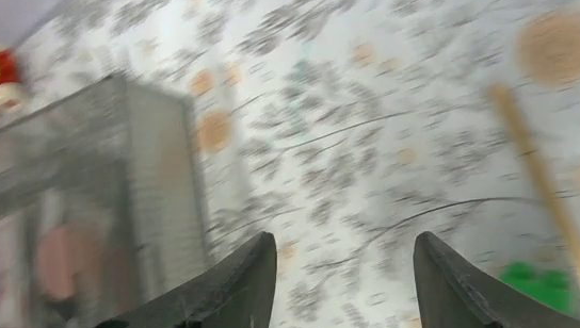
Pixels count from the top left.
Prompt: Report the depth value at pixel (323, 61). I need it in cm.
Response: 28.9 cm

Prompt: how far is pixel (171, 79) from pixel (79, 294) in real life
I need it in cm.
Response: 17.6 cm

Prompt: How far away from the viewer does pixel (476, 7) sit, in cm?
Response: 24.0 cm

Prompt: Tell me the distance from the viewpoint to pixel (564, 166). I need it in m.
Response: 0.210 m

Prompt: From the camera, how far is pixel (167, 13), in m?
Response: 0.369 m

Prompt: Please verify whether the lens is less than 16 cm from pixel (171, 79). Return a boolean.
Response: false

